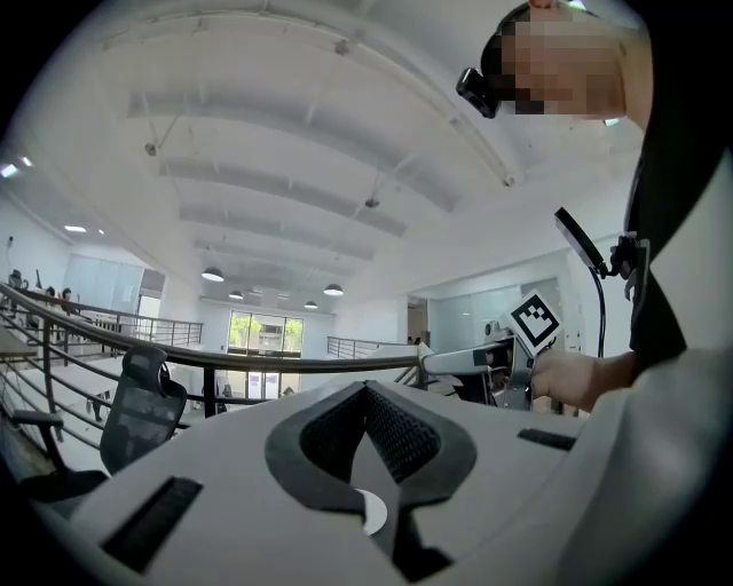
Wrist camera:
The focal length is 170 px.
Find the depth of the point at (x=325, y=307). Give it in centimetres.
It's 804.5 cm away.
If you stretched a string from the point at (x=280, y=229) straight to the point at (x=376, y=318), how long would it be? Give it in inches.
Roughly 156.0 in in a straight line.
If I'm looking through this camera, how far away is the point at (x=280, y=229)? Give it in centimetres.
Close to 442.1 cm.
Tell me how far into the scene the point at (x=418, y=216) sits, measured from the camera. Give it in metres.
3.846 m from the camera.
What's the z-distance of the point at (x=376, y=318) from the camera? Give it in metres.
5.551 m or so.
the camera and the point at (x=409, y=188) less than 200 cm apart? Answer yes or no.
No
